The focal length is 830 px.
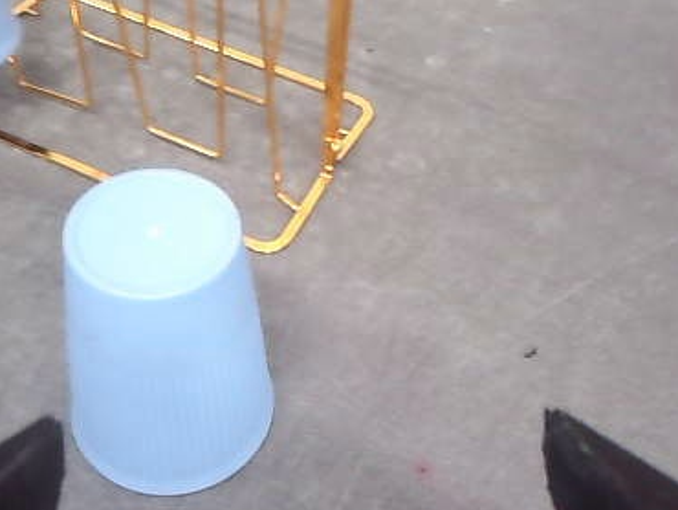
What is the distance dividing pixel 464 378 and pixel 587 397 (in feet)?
0.17

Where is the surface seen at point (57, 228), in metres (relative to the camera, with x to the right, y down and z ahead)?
(-0.137, -0.013, 0.399)

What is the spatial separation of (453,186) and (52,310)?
0.694 feet

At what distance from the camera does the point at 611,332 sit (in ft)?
1.27

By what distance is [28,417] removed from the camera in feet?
1.10

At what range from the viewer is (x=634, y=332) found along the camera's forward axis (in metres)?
0.39

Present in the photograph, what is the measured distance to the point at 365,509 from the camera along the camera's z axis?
0.32 m

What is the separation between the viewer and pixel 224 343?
0.913 ft

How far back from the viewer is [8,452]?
10.9 cm

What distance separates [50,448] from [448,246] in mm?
314

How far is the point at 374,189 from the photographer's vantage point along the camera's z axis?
43.4 centimetres

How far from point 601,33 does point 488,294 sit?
0.24 m

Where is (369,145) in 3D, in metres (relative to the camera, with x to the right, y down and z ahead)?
(0.017, -0.060, 0.455)

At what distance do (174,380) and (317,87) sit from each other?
25.5 centimetres

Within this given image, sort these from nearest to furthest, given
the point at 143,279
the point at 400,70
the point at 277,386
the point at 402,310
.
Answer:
1. the point at 143,279
2. the point at 277,386
3. the point at 402,310
4. the point at 400,70

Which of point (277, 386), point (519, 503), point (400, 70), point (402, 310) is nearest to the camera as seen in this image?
point (519, 503)

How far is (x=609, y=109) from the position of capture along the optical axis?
491 millimetres

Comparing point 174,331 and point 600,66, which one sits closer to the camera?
point 174,331

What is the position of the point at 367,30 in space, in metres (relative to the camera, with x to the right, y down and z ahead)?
(0.018, -0.142, 0.523)

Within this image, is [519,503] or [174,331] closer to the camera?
[174,331]

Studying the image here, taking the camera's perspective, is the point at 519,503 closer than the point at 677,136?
Yes

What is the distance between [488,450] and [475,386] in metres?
0.03

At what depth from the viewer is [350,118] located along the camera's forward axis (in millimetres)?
467
